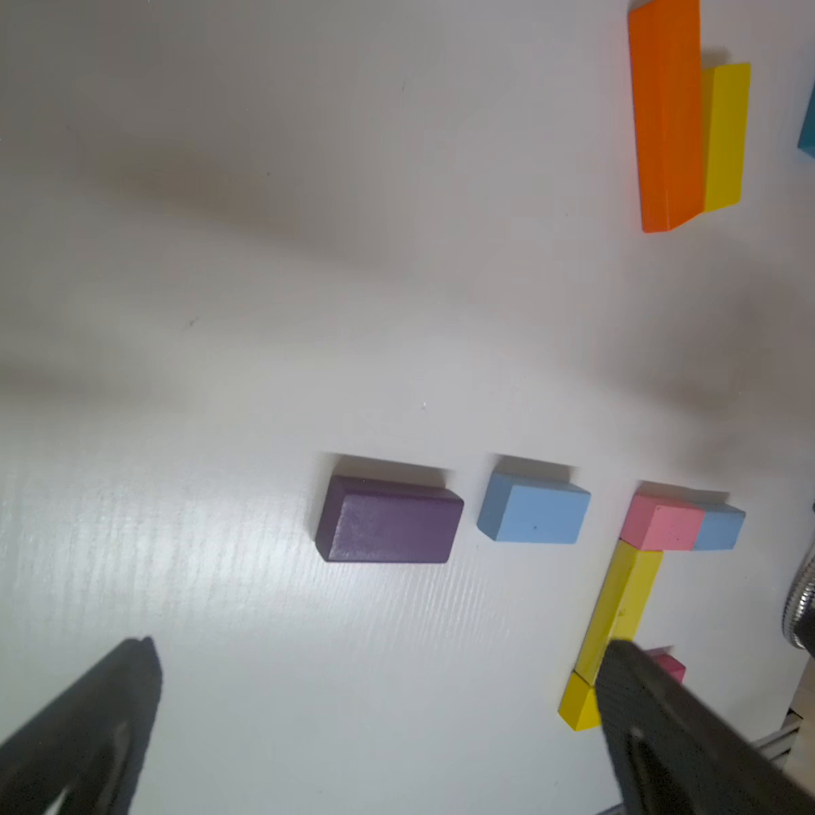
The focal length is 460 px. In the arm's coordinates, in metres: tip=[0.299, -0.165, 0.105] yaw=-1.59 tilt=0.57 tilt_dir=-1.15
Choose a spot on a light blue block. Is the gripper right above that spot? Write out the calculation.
Light blue block: at (532, 511)
Where the gripper would land: (260, 497)
Error right in the picture ≈ 0.125 m
Error up in the picture ≈ -0.027 m
Picture right, in the arm's axes = (cos(yaw), sin(yaw)) = (cos(-1.59), sin(-1.59)) = (-0.019, -1.000)
Picture up, in the arm's axes = (-sin(yaw), cos(yaw)) = (1.000, -0.019)
Move = error right * picture right + error up * picture up = 0.125 * (-0.019, -1.000) + (-0.027) * (1.000, -0.019) = (-0.029, -0.124) m
Target = tip + move = (0.299, -0.165) + (-0.029, -0.124) = (0.270, -0.289) m
Distance to move = sqrt((-0.029)^2 + (-0.124)^2) = 0.127 m
Lined up (within 0.02 m)? 0.127 >= 0.02, so no
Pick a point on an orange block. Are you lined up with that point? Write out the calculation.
Orange block: at (649, 43)
Where the gripper would land: (260, 497)
Error right in the picture ≈ 0.173 m
Error up in the picture ≈ 0.168 m
Picture right, in the arm's axes = (cos(yaw), sin(yaw)) = (cos(-1.59), sin(-1.59)) = (-0.019, -1.000)
Picture up, in the arm's axes = (-sin(yaw), cos(yaw)) = (1.000, -0.019)
Move = error right * picture right + error up * picture up = 0.173 * (-0.019, -1.000) + 0.168 * (1.000, -0.019) = (0.165, -0.176) m
Target = tip + move = (0.299, -0.165) + (0.165, -0.176) = (0.464, -0.341) m
Distance to move = sqrt(0.165^2 + (-0.176)^2) = 0.241 m
Lined up (within 0.02 m)? 0.241 >= 0.02, so no
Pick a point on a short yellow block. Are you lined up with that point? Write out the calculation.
Short yellow block: at (727, 83)
Where the gripper would land: (260, 497)
Error right in the picture ≈ 0.223 m
Error up in the picture ≈ 0.160 m
Picture right, in the arm's axes = (cos(yaw), sin(yaw)) = (cos(-1.59), sin(-1.59)) = (-0.019, -1.000)
Picture up, in the arm's axes = (-sin(yaw), cos(yaw)) = (1.000, -0.019)
Move = error right * picture right + error up * picture up = 0.223 * (-0.019, -1.000) + 0.160 * (1.000, -0.019) = (0.156, -0.226) m
Target = tip + move = (0.299, -0.165) + (0.156, -0.226) = (0.455, -0.391) m
Distance to move = sqrt(0.156^2 + (-0.226)^2) = 0.275 m
Lined up (within 0.02 m)? 0.275 >= 0.02, so no
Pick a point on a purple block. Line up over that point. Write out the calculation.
Purple block: at (387, 521)
Where the gripper would land: (260, 497)
Error right in the picture ≈ 0.045 m
Error up in the picture ≈ -0.013 m
Picture right, in the arm's axes = (cos(yaw), sin(yaw)) = (cos(-1.59), sin(-1.59)) = (-0.019, -1.000)
Picture up, in the arm's axes = (-sin(yaw), cos(yaw)) = (1.000, -0.019)
Move = error right * picture right + error up * picture up = 0.045 * (-0.019, -1.000) + (-0.013) * (1.000, -0.019) = (-0.014, -0.045) m
Target = tip + move = (0.299, -0.165) + (-0.014, -0.045) = (0.285, -0.210) m
Distance to move = sqrt((-0.014)^2 + (-0.045)^2) = 0.047 m
Lined up to begin with (within 0.02 m)? 0.047 >= 0.02, so no
